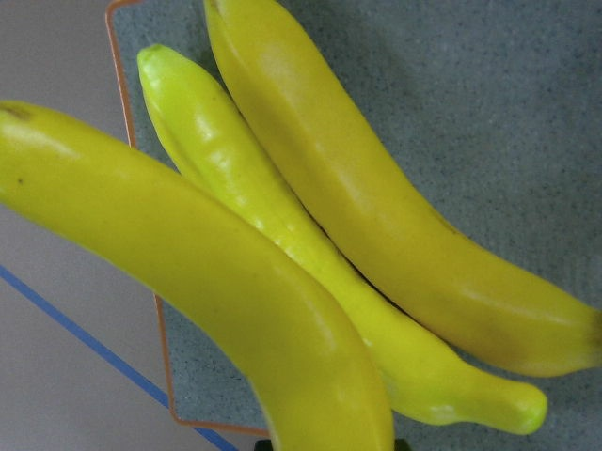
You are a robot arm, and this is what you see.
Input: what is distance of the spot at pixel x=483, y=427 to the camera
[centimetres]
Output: 18.1cm.
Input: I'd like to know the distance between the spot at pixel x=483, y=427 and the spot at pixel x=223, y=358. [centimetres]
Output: 12.2cm.
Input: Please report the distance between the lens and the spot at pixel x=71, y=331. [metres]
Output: 0.333m.
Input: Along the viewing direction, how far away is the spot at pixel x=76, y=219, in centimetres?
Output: 12.2cm.
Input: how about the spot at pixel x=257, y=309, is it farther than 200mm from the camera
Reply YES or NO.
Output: NO.
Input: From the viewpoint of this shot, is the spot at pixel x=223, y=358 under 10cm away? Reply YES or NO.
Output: NO.
